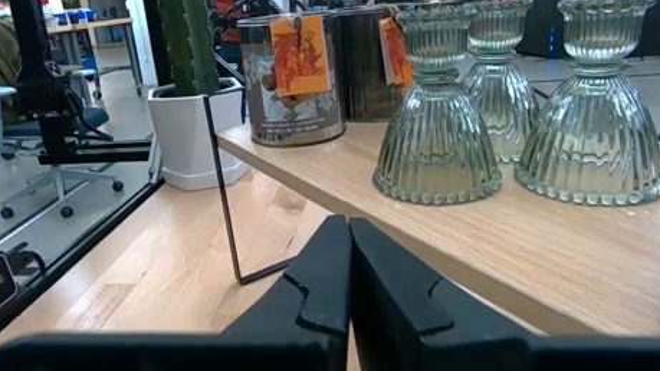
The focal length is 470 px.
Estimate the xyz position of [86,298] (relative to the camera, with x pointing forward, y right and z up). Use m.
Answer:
(0.435, -0.230, -0.107)

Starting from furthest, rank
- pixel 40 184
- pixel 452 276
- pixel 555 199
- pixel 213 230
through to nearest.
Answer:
1. pixel 40 184
2. pixel 213 230
3. pixel 555 199
4. pixel 452 276

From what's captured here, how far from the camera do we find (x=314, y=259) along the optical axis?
82mm

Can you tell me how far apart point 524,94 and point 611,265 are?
5.35 inches

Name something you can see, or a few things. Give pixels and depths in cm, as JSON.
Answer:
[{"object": "candle stick holders", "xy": [437, 104], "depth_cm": 24.8}]

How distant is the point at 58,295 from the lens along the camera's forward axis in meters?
0.444

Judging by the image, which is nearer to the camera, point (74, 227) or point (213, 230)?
point (213, 230)

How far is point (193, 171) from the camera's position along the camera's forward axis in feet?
2.183

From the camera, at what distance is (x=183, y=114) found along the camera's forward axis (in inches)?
24.56

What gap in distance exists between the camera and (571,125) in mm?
228

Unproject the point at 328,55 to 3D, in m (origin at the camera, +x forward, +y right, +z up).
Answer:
(0.321, -0.001, 0.091)

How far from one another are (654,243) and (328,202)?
0.488ft

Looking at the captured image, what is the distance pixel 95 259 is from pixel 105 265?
2.1 centimetres

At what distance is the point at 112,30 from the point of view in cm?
455.0

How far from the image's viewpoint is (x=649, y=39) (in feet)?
15.043

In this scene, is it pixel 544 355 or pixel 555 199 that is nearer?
pixel 544 355

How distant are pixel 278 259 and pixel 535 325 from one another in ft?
1.108

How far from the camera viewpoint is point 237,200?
627mm
